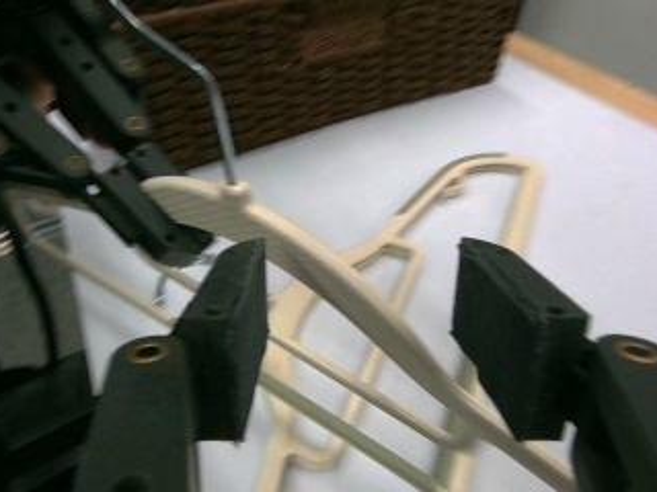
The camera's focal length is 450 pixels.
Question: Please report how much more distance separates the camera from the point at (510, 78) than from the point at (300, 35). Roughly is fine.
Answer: Around 138 millimeters.

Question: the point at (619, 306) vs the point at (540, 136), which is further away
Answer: The point at (540, 136).

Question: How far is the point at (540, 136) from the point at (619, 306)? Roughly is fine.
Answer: Around 189 millimeters.

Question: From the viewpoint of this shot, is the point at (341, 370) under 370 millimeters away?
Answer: Yes.

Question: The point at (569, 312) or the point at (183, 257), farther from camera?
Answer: The point at (183, 257).

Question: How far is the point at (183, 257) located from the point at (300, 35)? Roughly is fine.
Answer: Around 255 millimeters.

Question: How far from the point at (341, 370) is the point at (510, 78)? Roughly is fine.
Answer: Around 389 millimeters.

